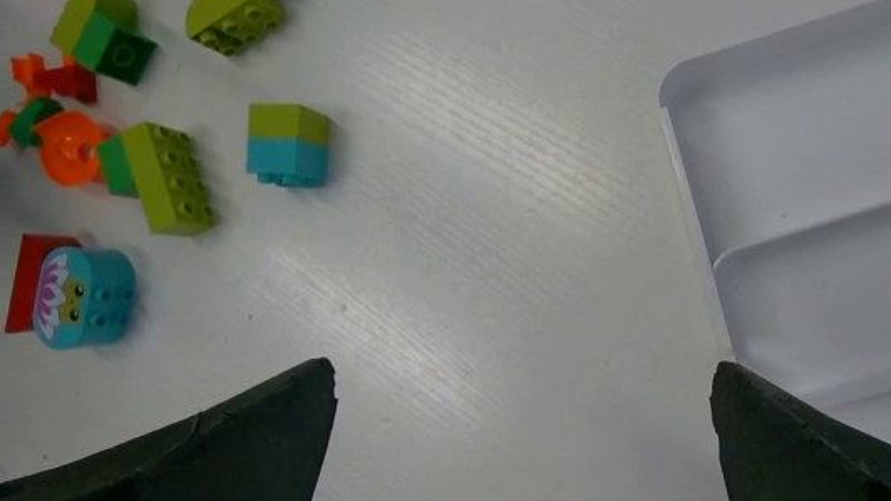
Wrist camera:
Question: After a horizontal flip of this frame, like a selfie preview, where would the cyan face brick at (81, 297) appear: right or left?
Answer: right

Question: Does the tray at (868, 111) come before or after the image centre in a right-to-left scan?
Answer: before

